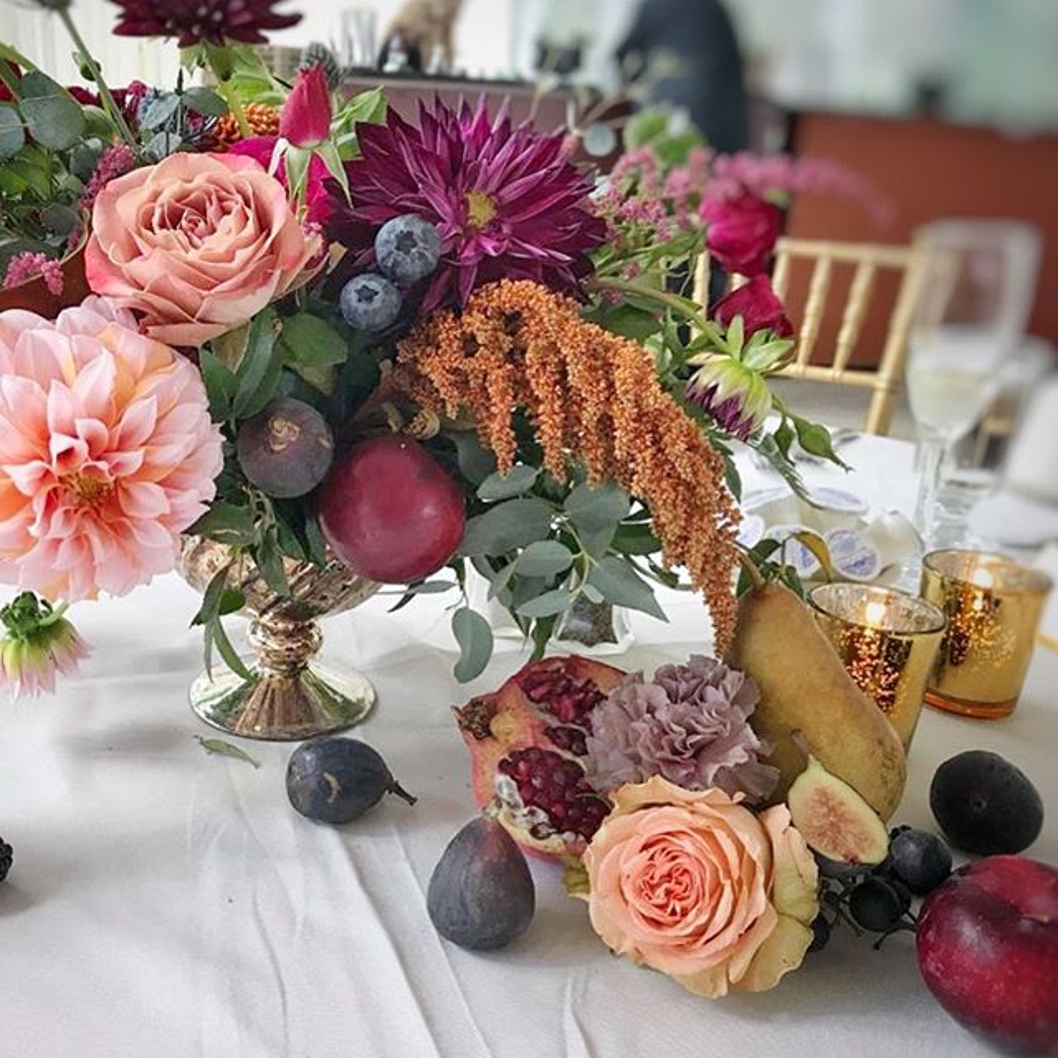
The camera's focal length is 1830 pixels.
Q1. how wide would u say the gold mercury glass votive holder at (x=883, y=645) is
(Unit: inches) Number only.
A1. 2.5

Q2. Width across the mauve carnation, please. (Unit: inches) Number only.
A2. 2.7

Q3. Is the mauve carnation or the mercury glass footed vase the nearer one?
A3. mauve carnation

